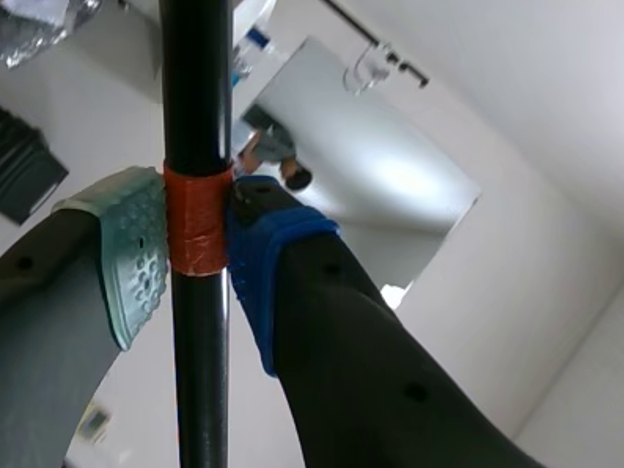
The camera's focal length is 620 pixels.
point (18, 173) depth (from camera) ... 6.0 feet
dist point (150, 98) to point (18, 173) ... 1.8 feet
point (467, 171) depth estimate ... 8.0 feet
